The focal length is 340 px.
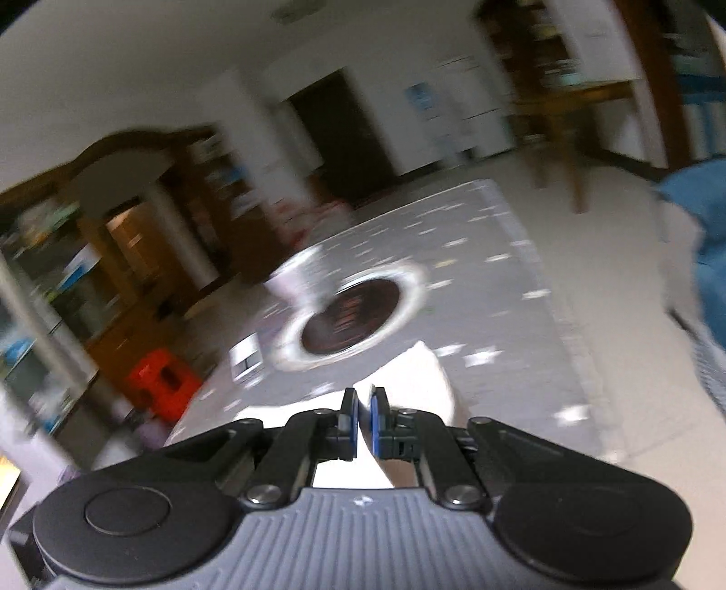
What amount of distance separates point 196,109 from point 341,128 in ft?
6.865

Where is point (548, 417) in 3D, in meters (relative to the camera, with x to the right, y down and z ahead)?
(0.170, 0.094, 0.264)

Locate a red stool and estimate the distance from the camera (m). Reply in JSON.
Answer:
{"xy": [161, 384], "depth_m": 1.870}

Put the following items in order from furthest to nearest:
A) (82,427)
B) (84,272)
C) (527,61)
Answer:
1. (527,61)
2. (84,272)
3. (82,427)

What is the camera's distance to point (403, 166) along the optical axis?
4.544 metres

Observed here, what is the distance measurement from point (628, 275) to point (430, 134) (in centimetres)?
384.4

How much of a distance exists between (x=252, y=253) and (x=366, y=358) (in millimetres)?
3826

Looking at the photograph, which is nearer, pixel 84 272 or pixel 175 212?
pixel 84 272

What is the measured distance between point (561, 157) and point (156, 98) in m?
4.641

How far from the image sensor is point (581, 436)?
22.9cm

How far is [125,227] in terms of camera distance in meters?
3.929

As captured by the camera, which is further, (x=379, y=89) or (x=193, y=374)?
(x=379, y=89)

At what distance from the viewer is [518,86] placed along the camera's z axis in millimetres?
3312

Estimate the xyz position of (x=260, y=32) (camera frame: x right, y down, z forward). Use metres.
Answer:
(-1.266, -3.484, 2.949)

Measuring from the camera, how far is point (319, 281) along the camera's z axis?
707mm

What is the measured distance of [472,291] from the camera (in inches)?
19.40

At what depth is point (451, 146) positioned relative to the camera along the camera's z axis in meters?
4.249

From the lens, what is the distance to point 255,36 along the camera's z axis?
2.971 metres
